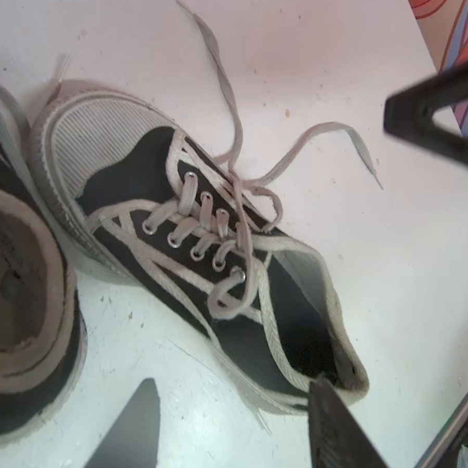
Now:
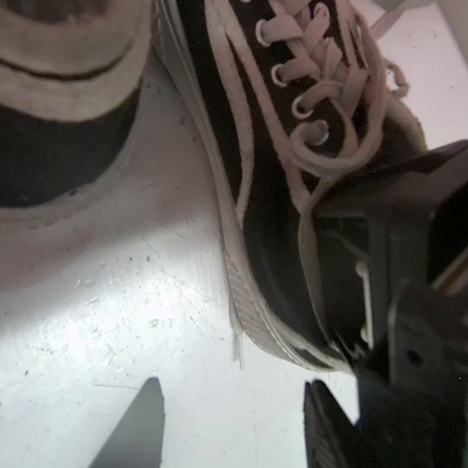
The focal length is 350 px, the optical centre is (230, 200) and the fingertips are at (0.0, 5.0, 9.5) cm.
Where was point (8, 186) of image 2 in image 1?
out of view
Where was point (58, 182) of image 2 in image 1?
[29, 413]
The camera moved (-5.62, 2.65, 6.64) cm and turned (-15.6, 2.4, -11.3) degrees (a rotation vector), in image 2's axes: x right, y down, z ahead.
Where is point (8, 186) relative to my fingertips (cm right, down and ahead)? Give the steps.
Same point in image 1: out of view, so can't triangulate
Depth by eye: about 7.9 cm
Right of the camera = (x - centre x) * depth / focal length = (8 - 230) * 7.9 / 350 = -5.0 cm
Down from the camera = (y - centre y) * depth / focal length = (186 - 200) * 7.9 / 350 = -0.3 cm
From the fingertips = (right, down, depth) - fingertips = (-5.0, -0.3, 7.9) - (0.0, 5.0, 9.5) = (-5.0, -5.3, -1.6) cm
If I closed now, would that point be between the fingertips? no
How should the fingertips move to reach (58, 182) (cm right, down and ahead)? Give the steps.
Same point in image 1: (29, 413)
Lens distortion: small, but non-square pixels can throw off triangulation
Depth by eye: about 8.4 cm
Right of the camera = (x - centre x) * depth / focal length = (58 - 230) * 8.4 / 350 = -4.1 cm
Down from the camera = (y - centre y) * depth / focal length = (182 - 200) * 8.4 / 350 = -0.4 cm
From the fingertips = (right, down, depth) - fingertips = (-4.1, -0.4, 8.4) - (0.0, 5.0, 9.5) = (-4.1, -5.4, -1.1) cm
If I closed now, would that point be between the fingertips? no
